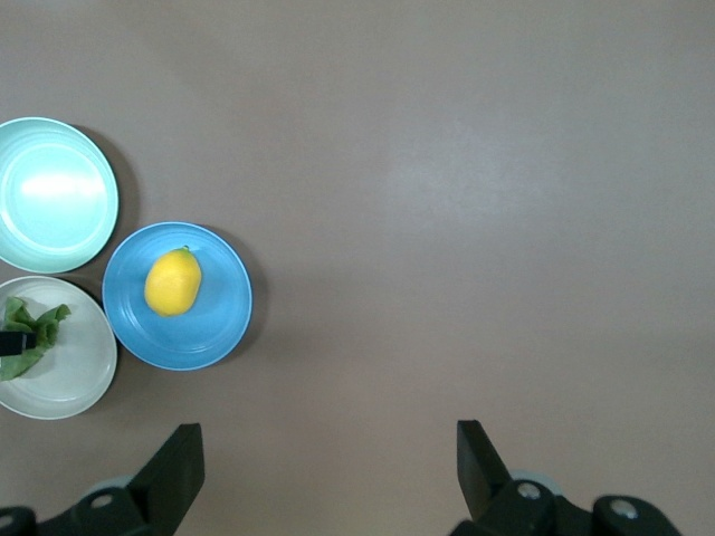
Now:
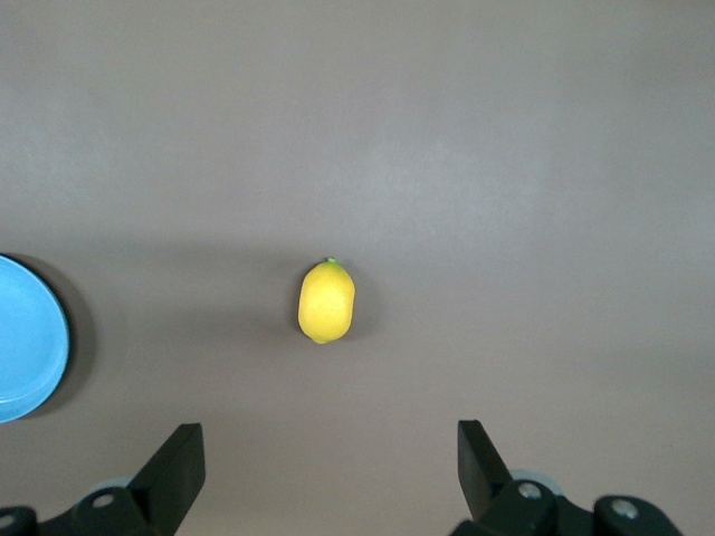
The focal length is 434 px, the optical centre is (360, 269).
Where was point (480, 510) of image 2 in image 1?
on the gripper
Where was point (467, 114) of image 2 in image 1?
[585, 68]
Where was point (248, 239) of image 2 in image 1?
[397, 195]
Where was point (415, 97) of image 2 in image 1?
[537, 57]
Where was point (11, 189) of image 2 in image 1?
[194, 168]
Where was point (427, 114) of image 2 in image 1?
[549, 71]
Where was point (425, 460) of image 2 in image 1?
[562, 383]
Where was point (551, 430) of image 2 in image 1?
[676, 349]
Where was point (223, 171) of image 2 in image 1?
[373, 137]
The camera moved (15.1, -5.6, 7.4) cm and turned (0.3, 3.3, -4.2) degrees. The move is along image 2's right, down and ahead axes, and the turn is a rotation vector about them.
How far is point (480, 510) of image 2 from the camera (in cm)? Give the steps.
Match in image 1: it moves with the camera, so can't triangulate
Depth by eye: about 11.8 cm
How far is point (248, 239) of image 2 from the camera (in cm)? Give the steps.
Match in image 1: (397, 195)
Lens distortion: small
Without the rotation = (397, 195) rotated by (-0.3, -3.3, 4.2) degrees = (377, 200)
Shift in x = 377 - 248 = 129 px
Pixels from centre = 377 - 360 = 17 px
Depth = (focal length * move right - pixels from centre * move ahead) / shift = (434 * 15.1 - 17 * 7.4) / 129 = (6553.4 - 125.8) / 129 = 6427.6 / 129 = 49.8 cm
